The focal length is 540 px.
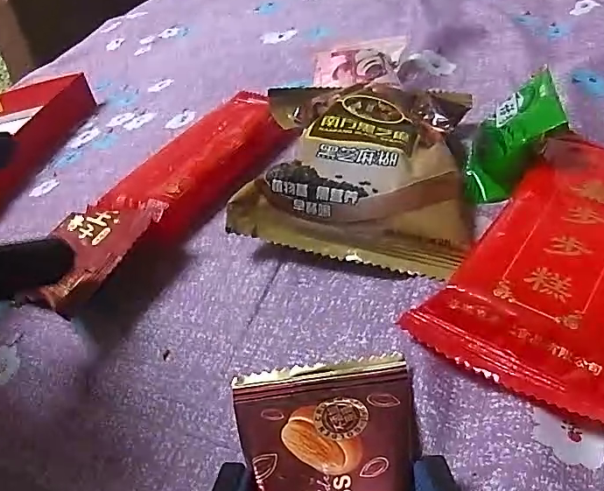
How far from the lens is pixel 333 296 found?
173mm

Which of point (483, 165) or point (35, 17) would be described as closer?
point (483, 165)

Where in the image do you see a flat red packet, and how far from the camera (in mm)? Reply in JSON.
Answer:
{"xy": [561, 277], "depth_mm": 136}

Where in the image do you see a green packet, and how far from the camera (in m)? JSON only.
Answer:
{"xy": [517, 129], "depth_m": 0.174}

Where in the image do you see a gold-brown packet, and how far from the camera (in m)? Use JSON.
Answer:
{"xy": [361, 180], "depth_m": 0.172}

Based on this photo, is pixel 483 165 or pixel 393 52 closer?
pixel 483 165

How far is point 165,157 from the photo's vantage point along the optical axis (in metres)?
0.248

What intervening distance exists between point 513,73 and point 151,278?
0.675ft

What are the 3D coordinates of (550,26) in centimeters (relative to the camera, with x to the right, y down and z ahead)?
(15.2, -14.4, 29.5)

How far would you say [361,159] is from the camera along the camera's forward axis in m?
0.177

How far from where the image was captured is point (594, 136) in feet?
0.658

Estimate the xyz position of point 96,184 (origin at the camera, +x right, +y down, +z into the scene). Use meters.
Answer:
(-0.114, -0.037, 0.286)

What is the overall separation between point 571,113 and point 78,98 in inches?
13.05

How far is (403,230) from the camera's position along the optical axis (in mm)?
166

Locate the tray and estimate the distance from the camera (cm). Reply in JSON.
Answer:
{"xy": [27, 103], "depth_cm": 41.2}

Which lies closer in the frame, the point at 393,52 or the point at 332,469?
the point at 332,469

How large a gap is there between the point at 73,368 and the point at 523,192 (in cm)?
16.7

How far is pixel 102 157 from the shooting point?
31.0 centimetres

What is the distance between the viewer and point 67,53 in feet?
1.812

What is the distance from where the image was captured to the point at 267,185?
0.593 ft

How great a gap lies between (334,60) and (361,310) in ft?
0.502
